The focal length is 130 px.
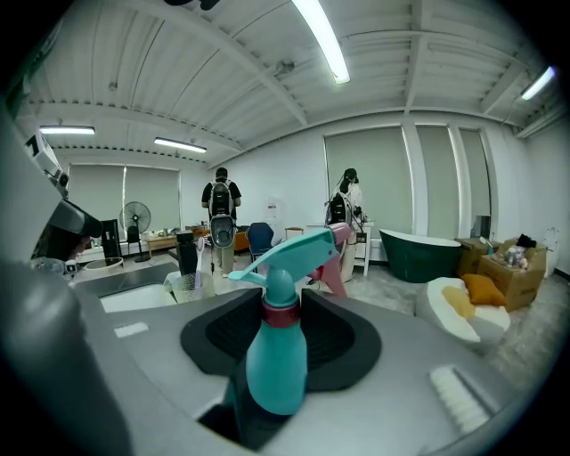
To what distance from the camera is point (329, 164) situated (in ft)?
8.103

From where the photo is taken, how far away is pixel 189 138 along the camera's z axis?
2.522 meters

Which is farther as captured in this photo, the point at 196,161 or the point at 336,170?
the point at 196,161

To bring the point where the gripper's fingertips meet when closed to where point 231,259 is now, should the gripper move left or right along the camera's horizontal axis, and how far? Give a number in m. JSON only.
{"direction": "left", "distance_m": 0.739}

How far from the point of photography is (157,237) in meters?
3.128

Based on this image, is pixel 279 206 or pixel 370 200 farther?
pixel 279 206

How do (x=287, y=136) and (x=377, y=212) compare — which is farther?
(x=287, y=136)

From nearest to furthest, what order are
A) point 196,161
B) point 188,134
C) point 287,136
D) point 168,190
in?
point 188,134
point 287,136
point 168,190
point 196,161

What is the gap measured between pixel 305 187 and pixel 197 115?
255.1 cm

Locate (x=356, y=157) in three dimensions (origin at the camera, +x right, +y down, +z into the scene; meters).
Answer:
(1.418, -1.210, 2.178)

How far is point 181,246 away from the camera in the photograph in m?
0.288

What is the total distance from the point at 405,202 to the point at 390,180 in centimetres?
46.2

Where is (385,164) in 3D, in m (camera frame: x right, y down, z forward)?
(1.841, -1.018, 1.919)

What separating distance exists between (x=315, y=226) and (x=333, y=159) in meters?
1.439

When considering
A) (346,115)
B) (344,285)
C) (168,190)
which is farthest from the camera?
(168,190)

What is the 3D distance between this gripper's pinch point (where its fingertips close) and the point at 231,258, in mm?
2034

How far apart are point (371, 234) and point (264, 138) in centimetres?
305.0

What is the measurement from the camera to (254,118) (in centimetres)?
224.8

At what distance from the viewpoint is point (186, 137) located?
2.407m

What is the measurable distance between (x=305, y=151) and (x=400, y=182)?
6.303ft

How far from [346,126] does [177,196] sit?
197.24 inches

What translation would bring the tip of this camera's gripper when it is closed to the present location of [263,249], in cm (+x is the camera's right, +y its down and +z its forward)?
(-26.0, 37.4, 194.4)

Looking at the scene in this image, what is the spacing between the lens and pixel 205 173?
436.6cm

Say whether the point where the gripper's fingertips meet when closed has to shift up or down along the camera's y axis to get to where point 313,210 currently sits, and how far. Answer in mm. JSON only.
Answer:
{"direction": "up", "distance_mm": 288}

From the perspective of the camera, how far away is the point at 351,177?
62.58 inches

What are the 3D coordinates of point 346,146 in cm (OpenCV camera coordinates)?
(127.5, -145.4, 224.4)

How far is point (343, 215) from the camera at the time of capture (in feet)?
4.860
